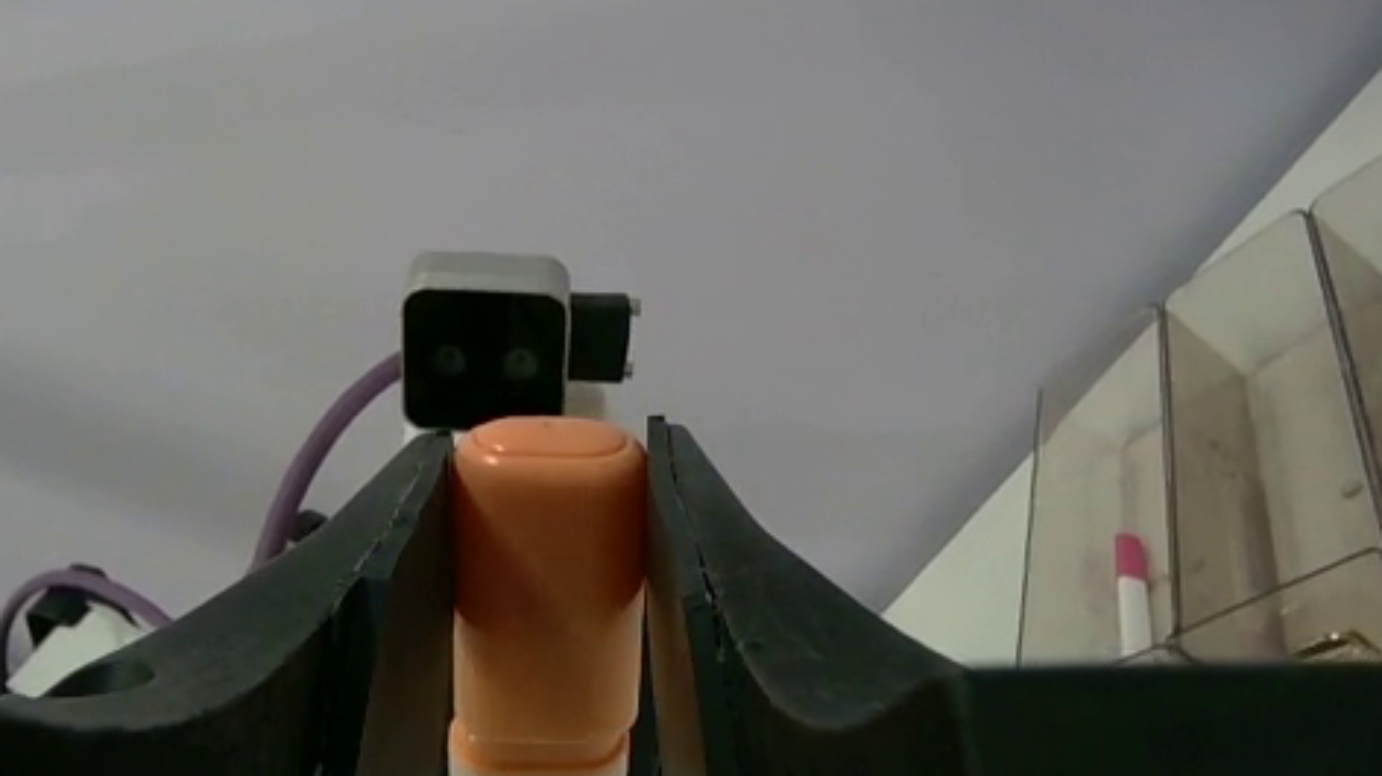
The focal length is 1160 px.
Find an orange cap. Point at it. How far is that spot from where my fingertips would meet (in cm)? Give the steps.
Where the fingertips would meet: pixel (553, 457), depth ≈ 14.9 cm
Orange cap: pixel (546, 487), depth ≈ 12.9 cm
Ahead = object depth − fingertip depth = 12.9 − 14.9 = -2.0 cm
Right of the fingertips ≈ 0.0 cm
Down from the fingertips ≈ 0.1 cm
Distance = √(ahead² + right² + down²) = √((-2.0)² + 0.0² + 0.1²) = 2.0 cm
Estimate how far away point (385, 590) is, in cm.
9.1
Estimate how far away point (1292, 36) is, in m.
0.674
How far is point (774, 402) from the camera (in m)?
0.723
